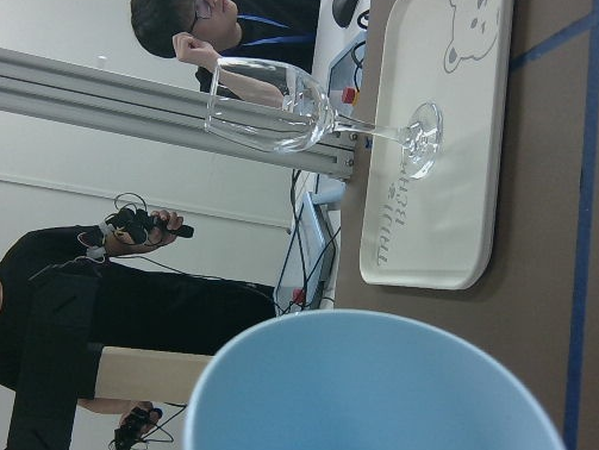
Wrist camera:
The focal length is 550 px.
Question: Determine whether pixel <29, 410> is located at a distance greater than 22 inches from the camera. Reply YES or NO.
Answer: YES

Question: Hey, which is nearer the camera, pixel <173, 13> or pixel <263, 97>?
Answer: pixel <263, 97>

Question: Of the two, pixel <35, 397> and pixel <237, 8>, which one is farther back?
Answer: pixel <237, 8>

